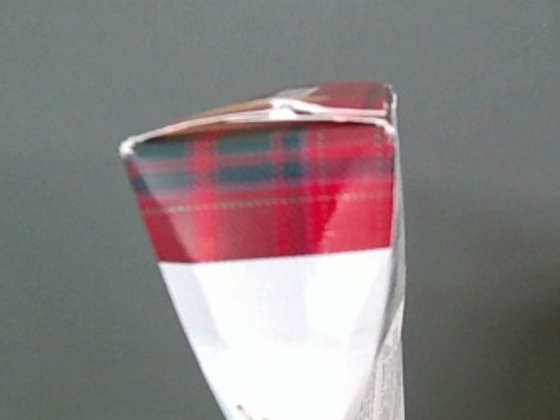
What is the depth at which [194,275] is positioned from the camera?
107mm

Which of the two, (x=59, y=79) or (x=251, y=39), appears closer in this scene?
(x=251, y=39)

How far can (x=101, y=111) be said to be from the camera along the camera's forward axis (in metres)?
0.558

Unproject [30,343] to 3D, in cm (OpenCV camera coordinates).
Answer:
(-22.8, 12.6, 63.0)

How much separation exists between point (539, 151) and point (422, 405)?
0.821 feet

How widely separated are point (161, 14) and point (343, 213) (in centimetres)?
46.0

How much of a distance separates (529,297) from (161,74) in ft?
1.158

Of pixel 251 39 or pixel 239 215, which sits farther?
pixel 251 39

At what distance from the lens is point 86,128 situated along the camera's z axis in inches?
22.24

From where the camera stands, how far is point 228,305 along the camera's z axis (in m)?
0.107

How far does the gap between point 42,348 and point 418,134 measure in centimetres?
39.7

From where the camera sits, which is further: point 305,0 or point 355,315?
point 305,0

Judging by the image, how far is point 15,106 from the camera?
0.571m

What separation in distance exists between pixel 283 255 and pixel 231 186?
0.045 feet

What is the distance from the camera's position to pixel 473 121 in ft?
1.647

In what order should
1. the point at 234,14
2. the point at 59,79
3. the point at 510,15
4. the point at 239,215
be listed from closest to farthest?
the point at 239,215
the point at 510,15
the point at 234,14
the point at 59,79

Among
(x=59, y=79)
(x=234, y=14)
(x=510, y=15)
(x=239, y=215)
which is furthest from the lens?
(x=59, y=79)

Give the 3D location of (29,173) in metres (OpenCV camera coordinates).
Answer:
(-0.208, -0.029, 0.585)

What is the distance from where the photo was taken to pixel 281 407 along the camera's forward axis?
108 mm

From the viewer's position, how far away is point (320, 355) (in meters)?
0.108

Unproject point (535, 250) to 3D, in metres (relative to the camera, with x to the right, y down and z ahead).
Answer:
(0.213, 0.033, 0.517)

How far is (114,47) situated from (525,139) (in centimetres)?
33.1

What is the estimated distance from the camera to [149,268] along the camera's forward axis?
588 millimetres
